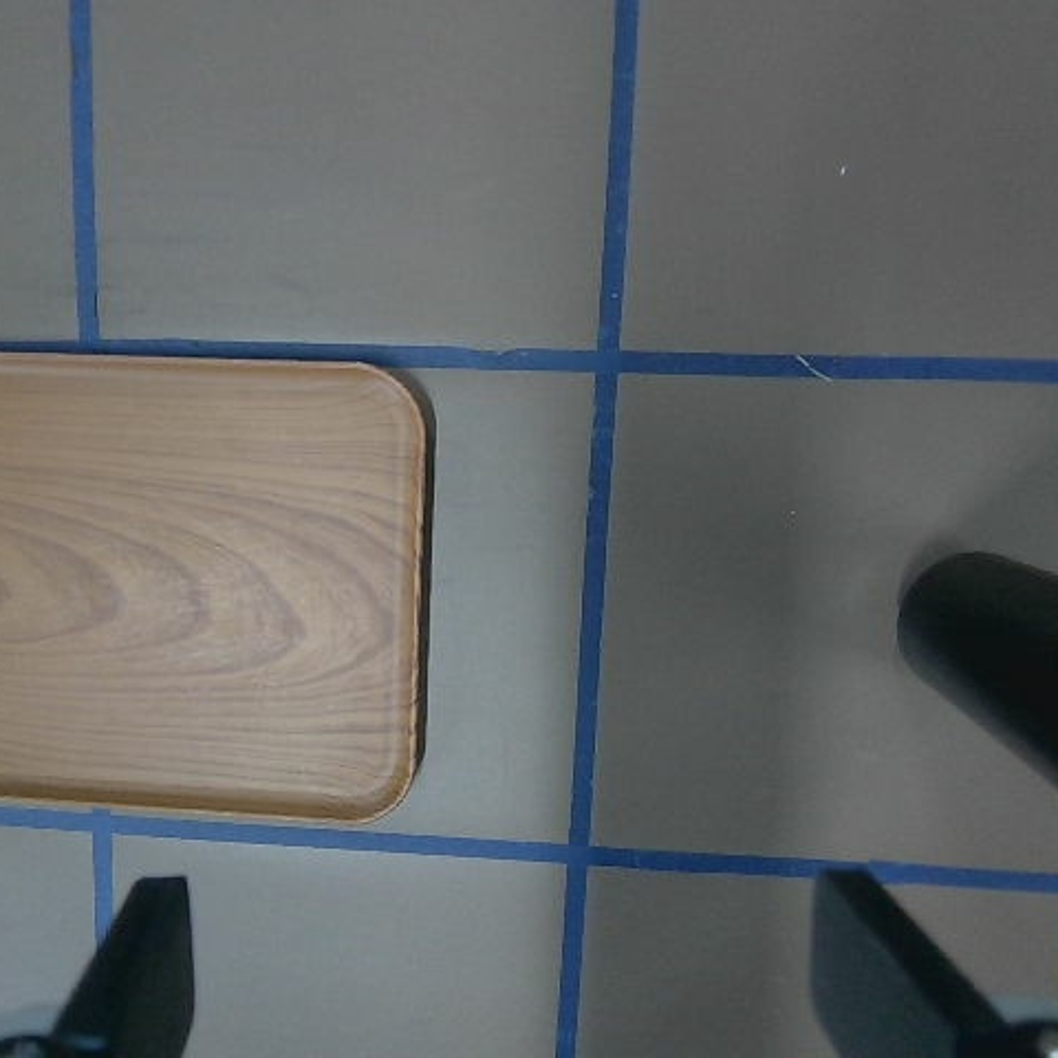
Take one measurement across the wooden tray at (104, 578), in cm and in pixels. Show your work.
Actual span ≈ 22.2 cm
Edge pixels: (98, 800), (112, 357)
Span in the image = √((112 − 98)² + (800 − 357)²) = 443 px
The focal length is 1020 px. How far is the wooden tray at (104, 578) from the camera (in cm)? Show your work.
Depth = focal length × actual span / span in the image = 1020 × 22.2 / 443 = 51.1 cm
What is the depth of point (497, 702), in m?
0.49
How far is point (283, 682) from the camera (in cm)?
49.8
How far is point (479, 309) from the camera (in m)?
0.46
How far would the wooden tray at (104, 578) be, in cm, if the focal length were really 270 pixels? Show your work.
Depth = focal length × actual span / span in the image = 270 × 22.2 / 443 = 13.5 cm
